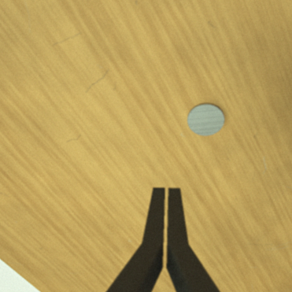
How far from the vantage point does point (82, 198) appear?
211 mm

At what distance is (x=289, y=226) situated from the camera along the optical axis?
20.9 cm

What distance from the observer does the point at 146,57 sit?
15.3 centimetres

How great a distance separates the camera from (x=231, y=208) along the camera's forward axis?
8.05 inches

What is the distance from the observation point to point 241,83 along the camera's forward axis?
15.6 cm

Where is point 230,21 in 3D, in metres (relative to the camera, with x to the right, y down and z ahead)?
(0.036, -0.053, 0.140)

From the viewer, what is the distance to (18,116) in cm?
18.0

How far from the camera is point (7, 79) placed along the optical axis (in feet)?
0.549

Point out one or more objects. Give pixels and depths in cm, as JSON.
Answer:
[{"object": "coin", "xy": [205, 119], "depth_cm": 16.7}]

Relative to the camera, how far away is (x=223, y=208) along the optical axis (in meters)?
0.205
